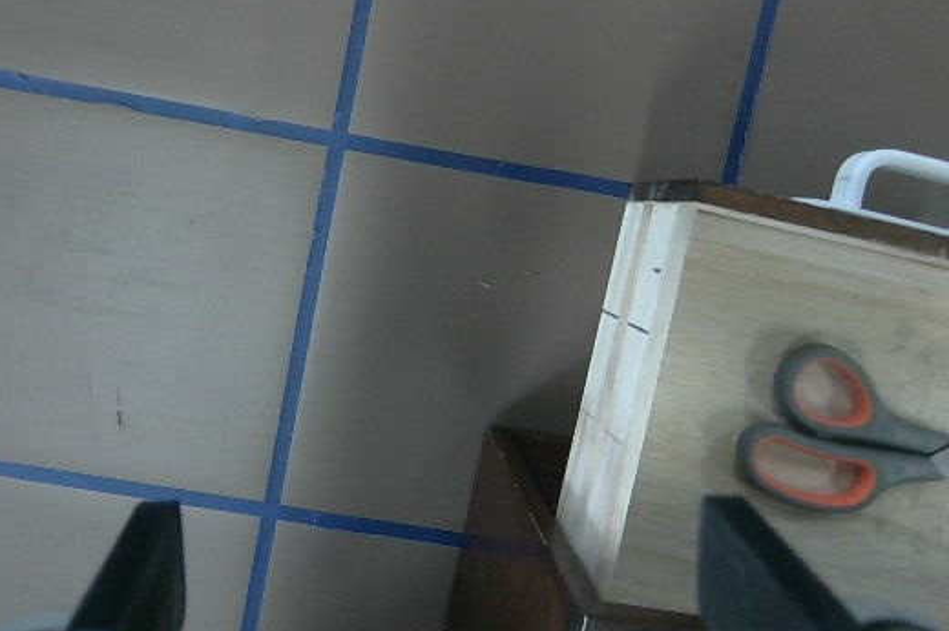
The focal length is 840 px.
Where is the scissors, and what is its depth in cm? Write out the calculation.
Location: (849, 447)
Opposite edges: (795, 505), (880, 398)
Span in the image = sqrt((880 - 795)^2 + (505 - 398)^2) = 137 px
True span: about 6.6 cm
Distance = focal length * true span / span in the image = 840 * 6.6 / 137 = 40.5 cm
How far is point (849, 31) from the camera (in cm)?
51.4
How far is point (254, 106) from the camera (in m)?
0.510
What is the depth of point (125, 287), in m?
0.519
